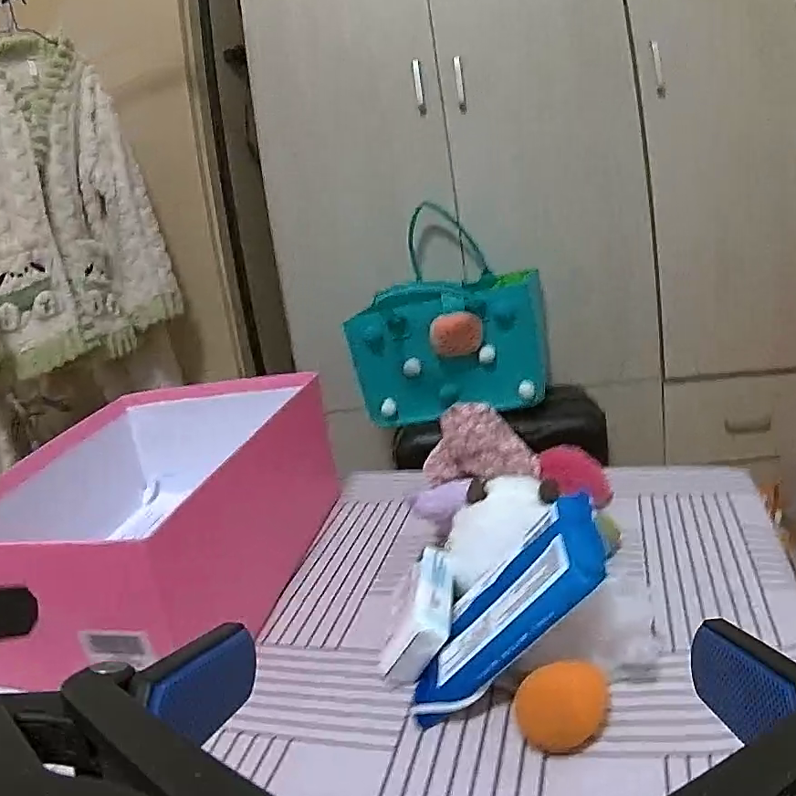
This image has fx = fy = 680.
In an unaltered print of this photo, which half, right or left, should you tell a friend to check for the wipes pack @ (560,565)?
A: right
B: left
=> A
If someone blew on the pink cardboard box @ (169,519) from the side facing away from the middle of the photo, which way would it drift in the image, left or right?
A: right
B: left
=> A
